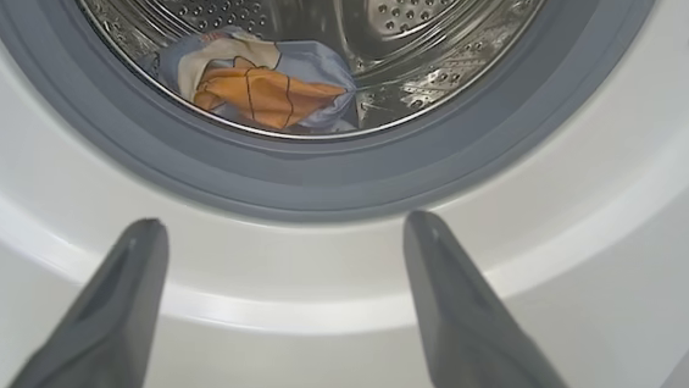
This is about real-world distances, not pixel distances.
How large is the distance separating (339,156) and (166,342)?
0.476 ft

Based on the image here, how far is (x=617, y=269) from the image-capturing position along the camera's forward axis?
34.5 cm

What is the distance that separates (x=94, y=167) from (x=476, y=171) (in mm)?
192

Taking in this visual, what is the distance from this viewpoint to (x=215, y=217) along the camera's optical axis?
0.318 metres

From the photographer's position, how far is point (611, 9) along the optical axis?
265 mm

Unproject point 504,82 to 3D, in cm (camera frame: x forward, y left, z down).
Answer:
(30.5, -8.0, -5.7)

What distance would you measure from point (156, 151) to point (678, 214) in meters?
0.267

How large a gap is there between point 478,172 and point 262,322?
0.146 metres

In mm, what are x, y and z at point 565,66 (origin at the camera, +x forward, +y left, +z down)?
(282, -102, -60)

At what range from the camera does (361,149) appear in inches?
13.19

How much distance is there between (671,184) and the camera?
0.314m

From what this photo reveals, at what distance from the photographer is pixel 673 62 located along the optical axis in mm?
285

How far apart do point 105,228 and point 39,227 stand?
1.29 inches

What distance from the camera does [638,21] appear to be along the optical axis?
271 mm

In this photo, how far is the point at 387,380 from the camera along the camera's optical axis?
0.387m

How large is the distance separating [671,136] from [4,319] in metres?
0.363

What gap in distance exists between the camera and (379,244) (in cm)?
34.0

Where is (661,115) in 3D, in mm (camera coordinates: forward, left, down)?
(302, -155, -39)
